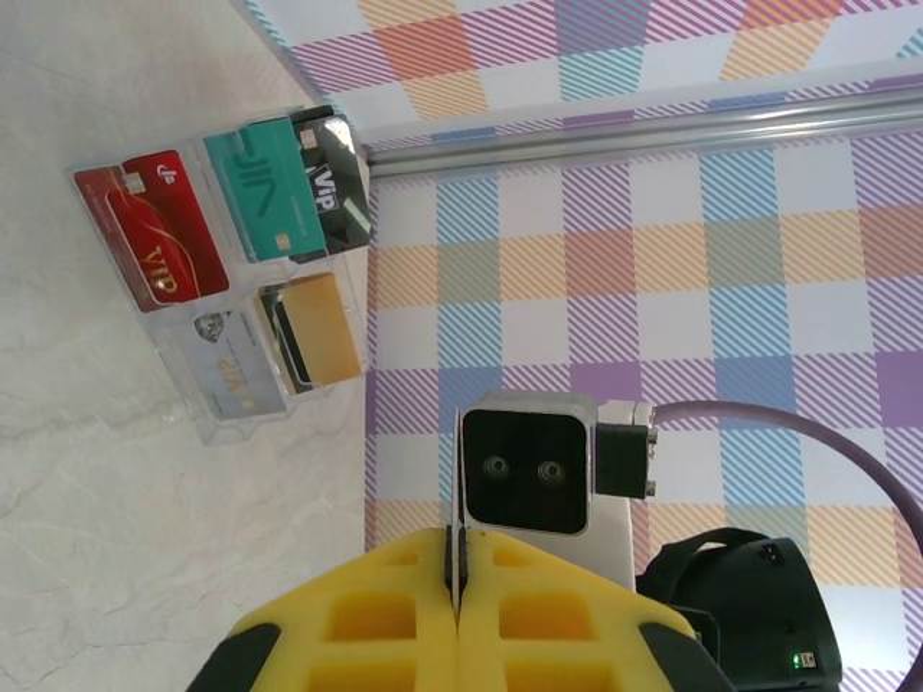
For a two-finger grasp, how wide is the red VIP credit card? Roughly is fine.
2 inches.

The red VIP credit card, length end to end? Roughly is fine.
3 inches.

